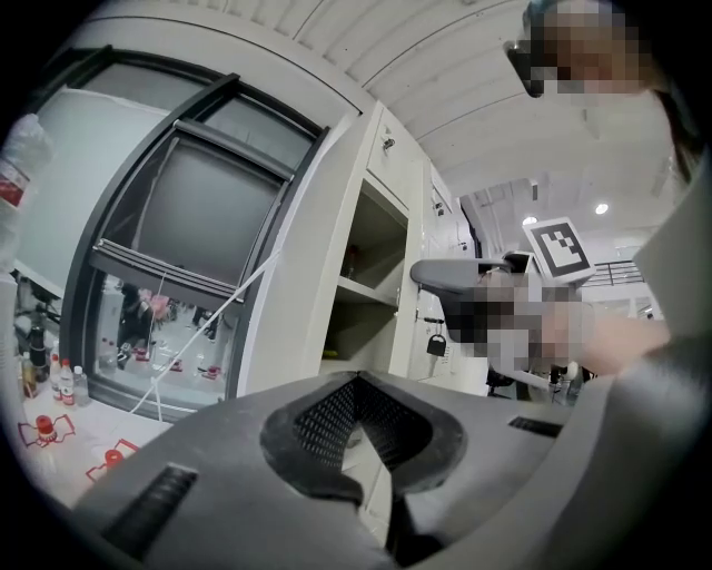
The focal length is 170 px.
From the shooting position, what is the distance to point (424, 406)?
0.06m

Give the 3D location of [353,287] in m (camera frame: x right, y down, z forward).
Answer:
(-0.005, 0.007, 0.347)

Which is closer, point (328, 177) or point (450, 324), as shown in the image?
point (450, 324)

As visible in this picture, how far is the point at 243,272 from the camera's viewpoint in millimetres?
802

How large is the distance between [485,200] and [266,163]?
553.2 centimetres

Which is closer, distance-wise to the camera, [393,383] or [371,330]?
[393,383]

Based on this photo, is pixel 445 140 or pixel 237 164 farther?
pixel 445 140

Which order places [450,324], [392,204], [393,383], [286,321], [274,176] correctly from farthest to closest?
[274,176]
[392,204]
[286,321]
[450,324]
[393,383]

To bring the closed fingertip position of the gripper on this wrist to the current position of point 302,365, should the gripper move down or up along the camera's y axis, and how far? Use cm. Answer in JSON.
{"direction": "down", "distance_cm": 6.1}

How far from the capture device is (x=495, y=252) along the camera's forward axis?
558.6 centimetres

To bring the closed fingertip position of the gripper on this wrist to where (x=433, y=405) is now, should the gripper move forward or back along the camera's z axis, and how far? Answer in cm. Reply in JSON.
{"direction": "back", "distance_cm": 4.7}

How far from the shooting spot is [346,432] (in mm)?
88

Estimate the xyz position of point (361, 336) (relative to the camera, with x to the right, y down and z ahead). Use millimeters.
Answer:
(17, 176, 549)

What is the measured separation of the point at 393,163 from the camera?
41.4 centimetres

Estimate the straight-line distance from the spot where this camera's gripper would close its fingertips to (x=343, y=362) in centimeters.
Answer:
45.4

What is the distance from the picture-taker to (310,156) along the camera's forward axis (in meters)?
1.04

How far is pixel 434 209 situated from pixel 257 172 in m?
1.05

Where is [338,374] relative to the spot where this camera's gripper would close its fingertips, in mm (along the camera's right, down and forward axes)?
(-19, 6, -8)

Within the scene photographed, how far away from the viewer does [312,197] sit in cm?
50.6

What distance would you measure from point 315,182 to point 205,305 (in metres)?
0.73

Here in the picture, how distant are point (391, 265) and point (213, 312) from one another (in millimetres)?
835

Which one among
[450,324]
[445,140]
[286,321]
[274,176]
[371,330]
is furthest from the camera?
[445,140]

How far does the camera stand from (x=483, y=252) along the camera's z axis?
5.28 m

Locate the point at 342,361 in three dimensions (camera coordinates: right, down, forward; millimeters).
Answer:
(-46, 256, 529)

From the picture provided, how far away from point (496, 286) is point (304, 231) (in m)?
0.42

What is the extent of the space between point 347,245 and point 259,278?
0.48 m

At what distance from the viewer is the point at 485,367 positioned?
913 mm
